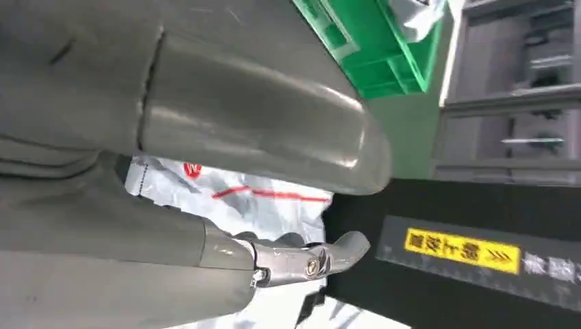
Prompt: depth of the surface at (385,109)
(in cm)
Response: 49.8 centimetres from the camera.

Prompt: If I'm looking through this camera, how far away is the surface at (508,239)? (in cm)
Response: Close to 23.4 centimetres.

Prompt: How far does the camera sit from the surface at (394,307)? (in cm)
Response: That's 27.0 centimetres.

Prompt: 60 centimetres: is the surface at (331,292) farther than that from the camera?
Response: no

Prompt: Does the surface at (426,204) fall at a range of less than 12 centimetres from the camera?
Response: no

